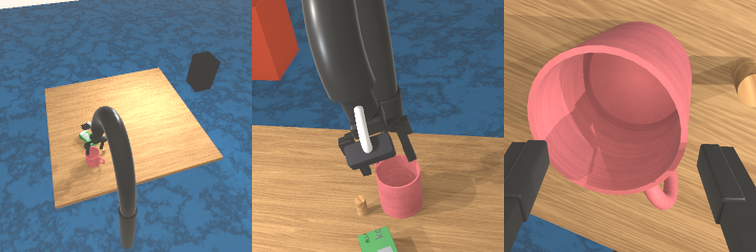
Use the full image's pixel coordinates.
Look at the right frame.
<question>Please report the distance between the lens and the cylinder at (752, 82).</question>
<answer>Approx. 15 centimetres</answer>
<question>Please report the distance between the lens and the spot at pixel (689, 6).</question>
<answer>Approx. 18 centimetres</answer>
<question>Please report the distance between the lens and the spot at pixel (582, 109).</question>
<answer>Approx. 19 centimetres</answer>
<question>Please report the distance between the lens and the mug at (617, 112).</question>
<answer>Approx. 22 centimetres</answer>
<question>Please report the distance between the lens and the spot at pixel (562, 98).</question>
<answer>Approx. 17 centimetres</answer>
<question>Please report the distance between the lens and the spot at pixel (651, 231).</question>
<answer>Approx. 28 centimetres</answer>
